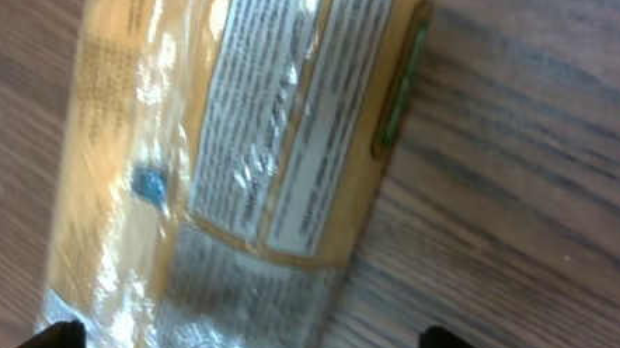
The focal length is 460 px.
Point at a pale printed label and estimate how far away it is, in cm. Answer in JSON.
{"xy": [361, 30], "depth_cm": 8.7}
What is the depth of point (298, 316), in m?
0.105
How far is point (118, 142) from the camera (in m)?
0.110
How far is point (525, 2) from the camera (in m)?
0.102
